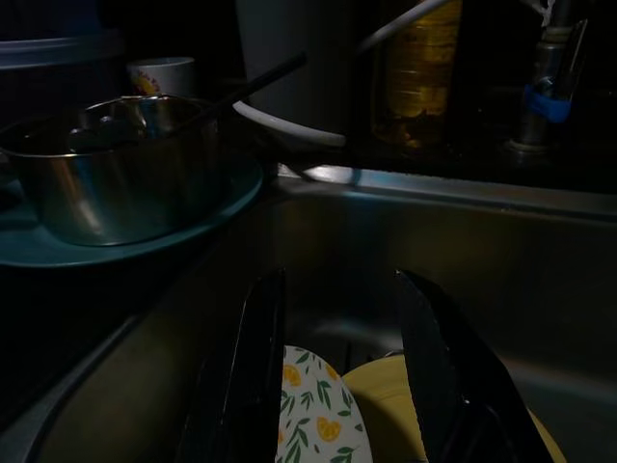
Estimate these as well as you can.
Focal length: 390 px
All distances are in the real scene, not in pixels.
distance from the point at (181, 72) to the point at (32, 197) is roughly 277 mm
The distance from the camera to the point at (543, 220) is 346 mm.
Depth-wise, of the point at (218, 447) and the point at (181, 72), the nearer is the point at (218, 447).
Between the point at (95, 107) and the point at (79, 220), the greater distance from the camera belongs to the point at (95, 107).
